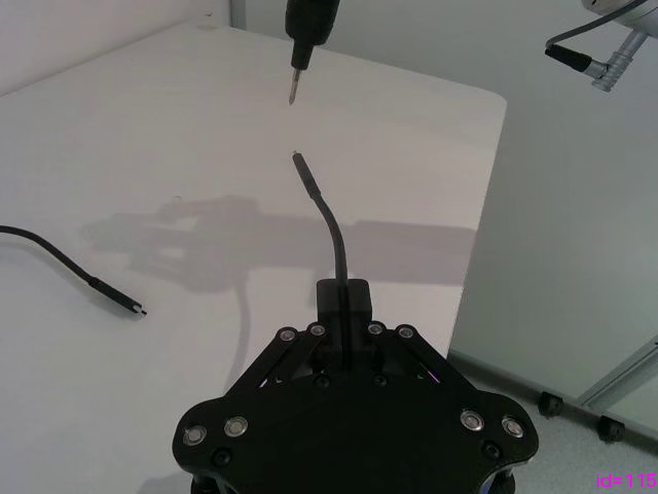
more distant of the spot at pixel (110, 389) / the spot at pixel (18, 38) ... the spot at pixel (18, 38)
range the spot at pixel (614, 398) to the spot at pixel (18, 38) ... 130.9 cm
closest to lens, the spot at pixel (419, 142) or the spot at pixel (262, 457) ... the spot at pixel (262, 457)
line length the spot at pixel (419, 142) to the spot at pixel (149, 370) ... 33.0 cm
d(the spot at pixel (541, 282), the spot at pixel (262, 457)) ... 86.2 cm
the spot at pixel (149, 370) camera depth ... 22.7 cm
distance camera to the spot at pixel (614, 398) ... 96.9 cm
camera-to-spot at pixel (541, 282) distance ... 82.5 cm
